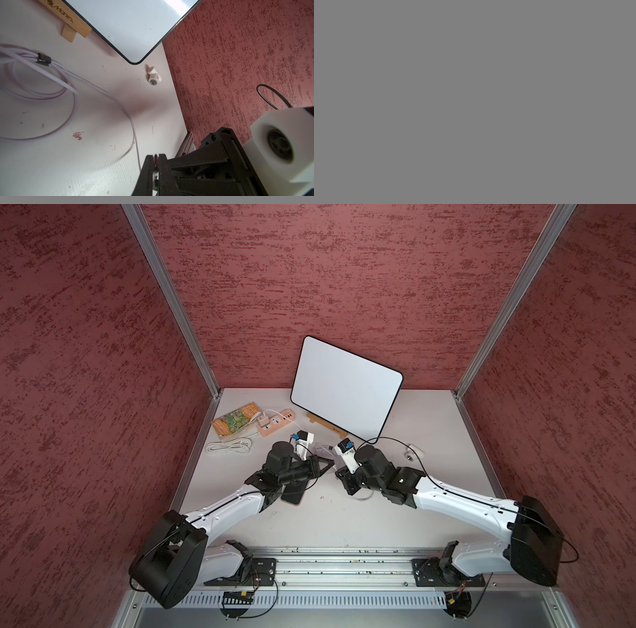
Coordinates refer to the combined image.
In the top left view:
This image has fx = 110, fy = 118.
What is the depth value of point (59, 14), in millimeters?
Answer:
170 mm
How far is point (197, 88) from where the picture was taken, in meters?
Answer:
0.700 m
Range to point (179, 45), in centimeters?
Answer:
71.2 cm
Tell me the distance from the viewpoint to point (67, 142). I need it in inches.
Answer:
7.0 in
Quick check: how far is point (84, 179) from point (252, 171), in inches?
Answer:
9.5 in
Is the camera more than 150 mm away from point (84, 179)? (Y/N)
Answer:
Y
